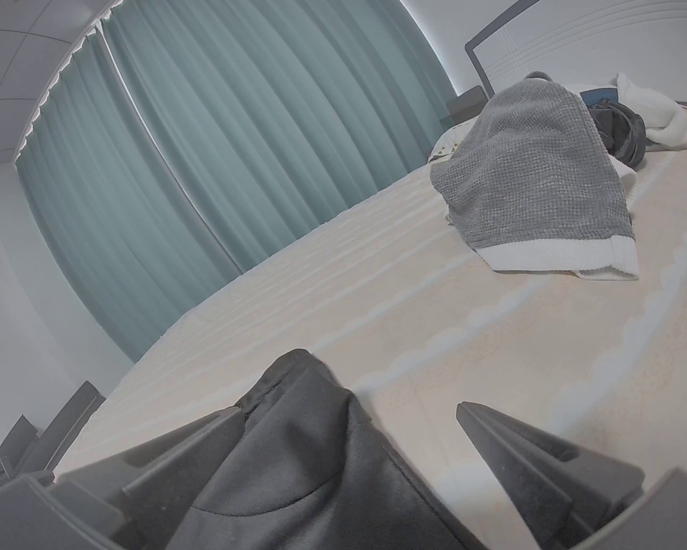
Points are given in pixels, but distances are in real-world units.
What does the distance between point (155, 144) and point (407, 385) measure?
176.9 cm

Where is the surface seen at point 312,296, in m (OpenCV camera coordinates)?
(-0.044, 0.031, 0.330)

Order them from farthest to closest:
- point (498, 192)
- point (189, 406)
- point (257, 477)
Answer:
point (189, 406), point (498, 192), point (257, 477)

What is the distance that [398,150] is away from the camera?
1.289 metres

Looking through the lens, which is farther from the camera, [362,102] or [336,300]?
[362,102]

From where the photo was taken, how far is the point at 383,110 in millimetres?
1197

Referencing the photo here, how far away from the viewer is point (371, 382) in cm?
14.4

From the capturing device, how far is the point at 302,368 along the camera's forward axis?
16.9 centimetres

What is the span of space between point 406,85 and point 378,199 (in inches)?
38.35

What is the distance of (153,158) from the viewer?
3.710 ft

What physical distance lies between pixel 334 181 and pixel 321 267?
3.300 feet

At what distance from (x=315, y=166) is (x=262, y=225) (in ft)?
1.492

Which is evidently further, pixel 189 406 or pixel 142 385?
pixel 142 385

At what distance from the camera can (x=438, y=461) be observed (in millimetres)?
82

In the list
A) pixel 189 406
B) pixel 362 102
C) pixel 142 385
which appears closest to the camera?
pixel 189 406

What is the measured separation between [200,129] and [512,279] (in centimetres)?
158.8

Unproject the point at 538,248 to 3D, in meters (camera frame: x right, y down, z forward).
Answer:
(0.141, -0.021, 0.140)

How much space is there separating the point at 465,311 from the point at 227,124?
1495 millimetres

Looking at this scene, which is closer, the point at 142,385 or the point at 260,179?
the point at 142,385

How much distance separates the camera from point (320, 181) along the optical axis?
1284 millimetres

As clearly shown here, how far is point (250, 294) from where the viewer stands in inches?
22.43

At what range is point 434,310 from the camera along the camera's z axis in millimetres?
173

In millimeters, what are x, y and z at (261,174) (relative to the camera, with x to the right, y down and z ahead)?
(-458, -570, 1240)
